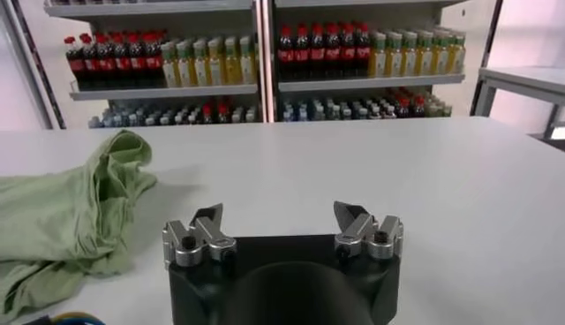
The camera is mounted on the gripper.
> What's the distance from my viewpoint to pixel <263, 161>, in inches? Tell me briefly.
Approximately 18.1 in.
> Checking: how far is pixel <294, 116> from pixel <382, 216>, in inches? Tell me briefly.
Looks like 48.7 in.
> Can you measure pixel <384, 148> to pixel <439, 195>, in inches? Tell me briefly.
approx 5.8 in
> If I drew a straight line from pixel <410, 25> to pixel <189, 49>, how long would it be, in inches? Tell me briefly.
About 46.6 in, straight-line.
